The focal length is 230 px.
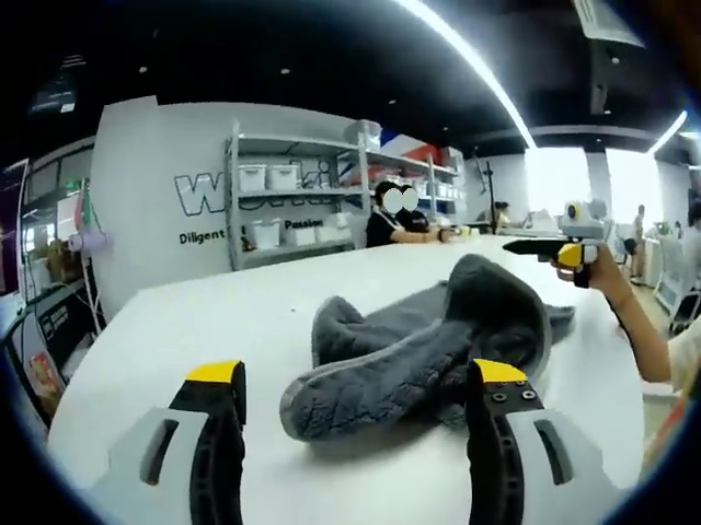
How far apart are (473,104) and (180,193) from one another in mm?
4302

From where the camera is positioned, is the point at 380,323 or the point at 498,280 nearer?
the point at 498,280

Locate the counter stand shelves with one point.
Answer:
(290,197)

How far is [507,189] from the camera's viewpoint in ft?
15.173

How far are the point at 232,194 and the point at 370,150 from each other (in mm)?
1757

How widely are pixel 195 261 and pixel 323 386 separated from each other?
8.395ft

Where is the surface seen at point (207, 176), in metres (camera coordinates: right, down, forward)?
(-1.599, -0.928, 2.039)

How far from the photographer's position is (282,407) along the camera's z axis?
126 mm

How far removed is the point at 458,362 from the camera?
0.557 feet

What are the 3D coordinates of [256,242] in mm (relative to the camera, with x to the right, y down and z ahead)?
(-943, -190, 2105)

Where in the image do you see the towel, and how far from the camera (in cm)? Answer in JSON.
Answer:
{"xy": [427, 346], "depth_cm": 19.1}

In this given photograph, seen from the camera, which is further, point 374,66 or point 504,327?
point 374,66

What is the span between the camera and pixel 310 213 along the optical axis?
2915 millimetres

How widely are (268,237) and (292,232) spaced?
0.897 ft

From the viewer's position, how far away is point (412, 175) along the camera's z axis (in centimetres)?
398.2

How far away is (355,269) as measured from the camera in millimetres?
801

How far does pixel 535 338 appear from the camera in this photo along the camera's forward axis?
0.546ft

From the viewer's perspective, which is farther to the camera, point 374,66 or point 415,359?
point 374,66

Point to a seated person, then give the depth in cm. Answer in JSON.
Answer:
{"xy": [392, 221], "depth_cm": 167.9}

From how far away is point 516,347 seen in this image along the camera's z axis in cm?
17.1
